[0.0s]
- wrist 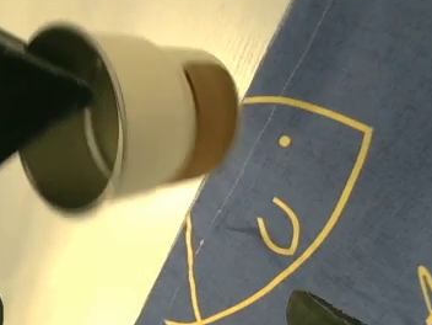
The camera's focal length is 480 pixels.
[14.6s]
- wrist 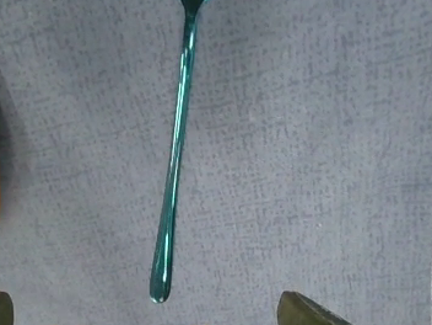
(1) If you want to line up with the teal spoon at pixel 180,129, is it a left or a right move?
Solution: Right
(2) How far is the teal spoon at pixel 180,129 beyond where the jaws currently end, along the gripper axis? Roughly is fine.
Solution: Approx. 83 mm
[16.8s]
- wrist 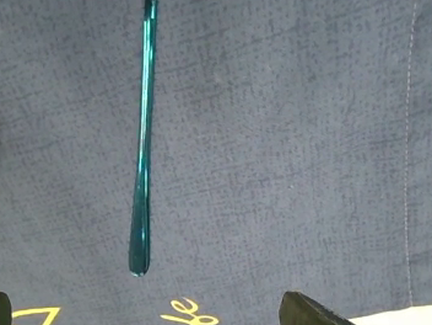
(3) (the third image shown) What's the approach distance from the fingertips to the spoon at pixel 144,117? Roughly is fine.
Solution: Approx. 93 mm
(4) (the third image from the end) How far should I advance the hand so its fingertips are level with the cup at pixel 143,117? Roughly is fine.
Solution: Approx. 67 mm
